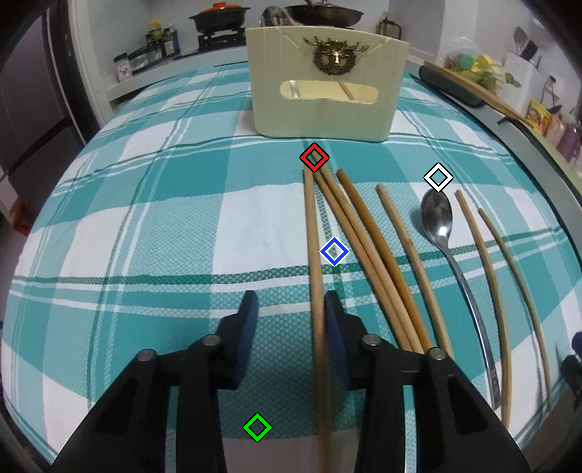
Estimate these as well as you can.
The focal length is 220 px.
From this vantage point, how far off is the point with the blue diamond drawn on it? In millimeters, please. 142 mm
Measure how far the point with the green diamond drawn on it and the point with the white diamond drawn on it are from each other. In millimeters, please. 261 mm
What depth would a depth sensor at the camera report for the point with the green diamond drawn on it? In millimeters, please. 83 mm
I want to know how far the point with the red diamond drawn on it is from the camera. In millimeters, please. 196 mm
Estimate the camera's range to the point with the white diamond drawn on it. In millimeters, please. 192 mm
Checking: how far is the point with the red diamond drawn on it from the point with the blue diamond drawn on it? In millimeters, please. 100 mm
